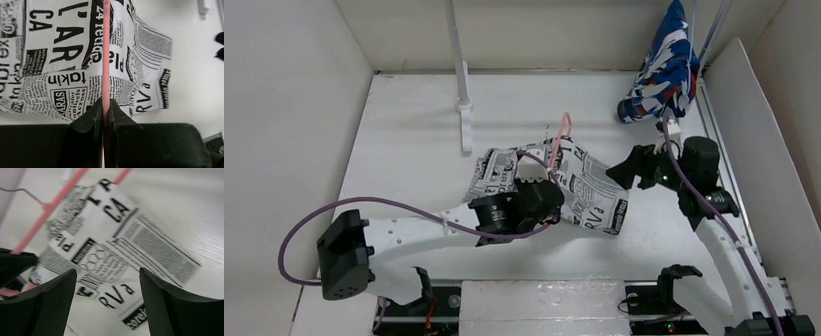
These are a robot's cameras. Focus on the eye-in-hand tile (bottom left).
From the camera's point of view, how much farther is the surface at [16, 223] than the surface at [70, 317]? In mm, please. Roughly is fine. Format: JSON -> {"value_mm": 234}
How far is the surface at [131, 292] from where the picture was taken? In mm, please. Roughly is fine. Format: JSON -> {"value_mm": 310}
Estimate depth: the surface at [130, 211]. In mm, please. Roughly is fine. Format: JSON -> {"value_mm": 261}
